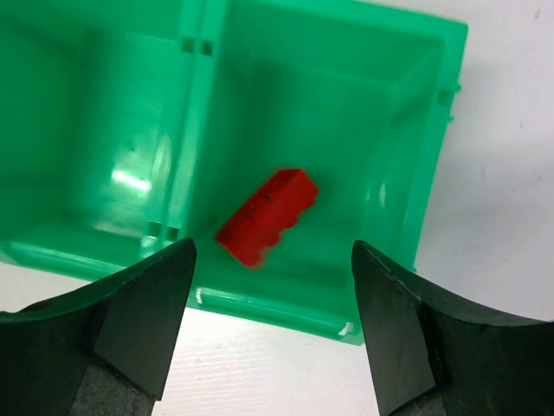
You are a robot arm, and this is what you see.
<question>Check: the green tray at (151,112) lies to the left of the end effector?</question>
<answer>yep</answer>
